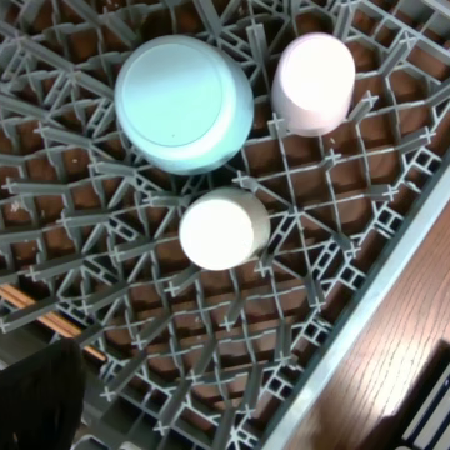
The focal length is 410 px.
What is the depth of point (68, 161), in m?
0.418
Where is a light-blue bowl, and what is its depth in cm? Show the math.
Location: (183, 88)
Edges: (133, 52), (234, 153)
Apparent size = sqrt((234 - 133)^2 + (153 - 52)^2) = 143 px
True size ≈ 11.2 cm
Depth = focal length * true size / apparent size = 410 * 11.2 / 143 = 32.1 cm
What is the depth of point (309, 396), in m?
0.408
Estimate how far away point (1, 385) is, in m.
0.072
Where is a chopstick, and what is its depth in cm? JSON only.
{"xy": [15, 298], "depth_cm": 41.3}
